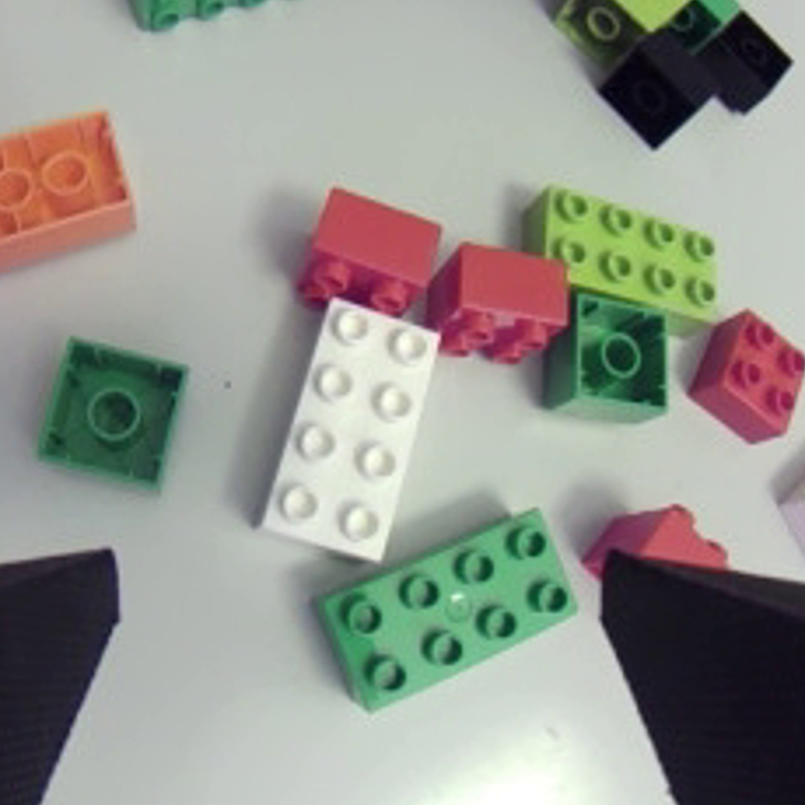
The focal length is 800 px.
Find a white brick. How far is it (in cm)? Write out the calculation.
Location: (337, 491)
Opposite edges: (320, 543), (387, 315)
Span in pixels = sqrt((387 - 320)^2 + (543 - 315)^2) = 238 px
Actual span: about 6.2 cm
Depth = focal length * actual span / span in pixels = 800 * 6.2 / 238 = 20.8 cm
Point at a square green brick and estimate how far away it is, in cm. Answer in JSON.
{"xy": [110, 418], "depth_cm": 19.3}
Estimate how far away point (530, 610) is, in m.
0.199
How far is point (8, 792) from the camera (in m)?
0.075
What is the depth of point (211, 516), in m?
0.206
